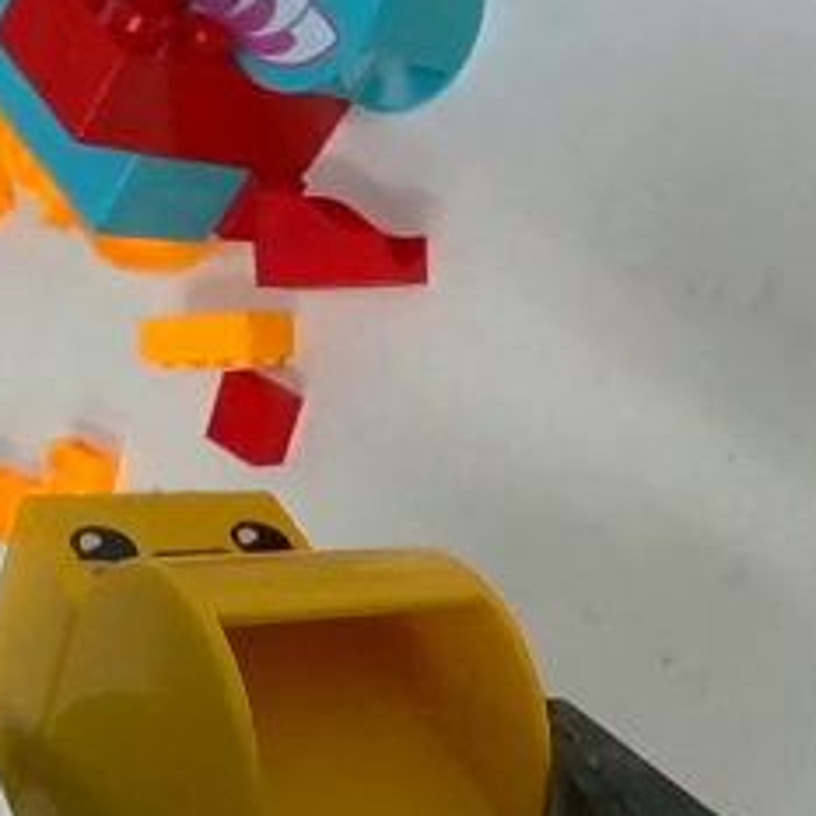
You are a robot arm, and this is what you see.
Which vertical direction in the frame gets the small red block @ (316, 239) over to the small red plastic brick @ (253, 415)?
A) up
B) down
B)
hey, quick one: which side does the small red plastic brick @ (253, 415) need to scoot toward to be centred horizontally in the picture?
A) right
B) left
A)
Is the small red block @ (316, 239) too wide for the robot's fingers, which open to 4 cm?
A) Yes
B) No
B)
